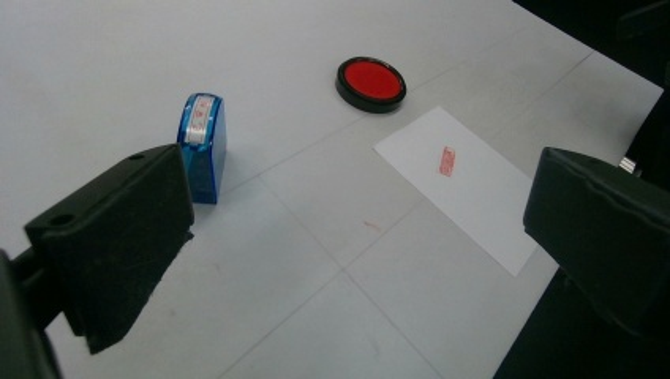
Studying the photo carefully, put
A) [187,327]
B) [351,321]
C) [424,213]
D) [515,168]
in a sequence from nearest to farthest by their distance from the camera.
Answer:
[187,327], [351,321], [424,213], [515,168]

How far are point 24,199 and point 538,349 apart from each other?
1.122 feet

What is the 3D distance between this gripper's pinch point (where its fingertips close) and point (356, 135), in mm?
196

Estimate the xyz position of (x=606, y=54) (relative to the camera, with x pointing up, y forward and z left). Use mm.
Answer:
(206, 517, -412)

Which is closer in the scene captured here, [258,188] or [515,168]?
[258,188]

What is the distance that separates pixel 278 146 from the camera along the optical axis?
0.892 ft

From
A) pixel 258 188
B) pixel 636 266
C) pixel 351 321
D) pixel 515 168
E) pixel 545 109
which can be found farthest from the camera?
pixel 545 109

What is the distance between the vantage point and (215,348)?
0.594 ft

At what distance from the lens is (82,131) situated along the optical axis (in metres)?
0.238

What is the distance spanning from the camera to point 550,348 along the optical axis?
236mm

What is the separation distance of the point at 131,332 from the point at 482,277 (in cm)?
22.2

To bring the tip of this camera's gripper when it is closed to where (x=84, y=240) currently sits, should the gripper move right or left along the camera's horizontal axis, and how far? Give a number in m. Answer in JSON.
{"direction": "left", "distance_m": 0.046}

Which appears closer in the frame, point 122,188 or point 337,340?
point 122,188

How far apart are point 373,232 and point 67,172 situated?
20.6cm

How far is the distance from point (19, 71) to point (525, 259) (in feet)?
1.340

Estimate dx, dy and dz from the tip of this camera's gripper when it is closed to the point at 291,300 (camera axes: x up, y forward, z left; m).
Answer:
(-0.071, 0.097, 0.031)

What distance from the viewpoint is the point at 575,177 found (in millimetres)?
72

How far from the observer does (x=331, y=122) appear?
11.83 inches

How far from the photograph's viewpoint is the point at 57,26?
292mm

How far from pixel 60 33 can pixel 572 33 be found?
0.693m

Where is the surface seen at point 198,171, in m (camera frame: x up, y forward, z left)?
(0.011, 0.200, 0.080)

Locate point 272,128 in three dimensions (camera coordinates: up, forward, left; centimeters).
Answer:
(5.0, 28.1, 5.1)

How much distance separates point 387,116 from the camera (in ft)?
1.059

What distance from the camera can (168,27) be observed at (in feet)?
1.067

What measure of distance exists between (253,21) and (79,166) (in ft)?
0.751

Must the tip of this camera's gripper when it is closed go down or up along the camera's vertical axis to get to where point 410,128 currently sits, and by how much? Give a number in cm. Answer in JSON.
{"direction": "up", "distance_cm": 5.2}

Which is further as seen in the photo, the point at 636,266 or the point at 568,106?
the point at 568,106
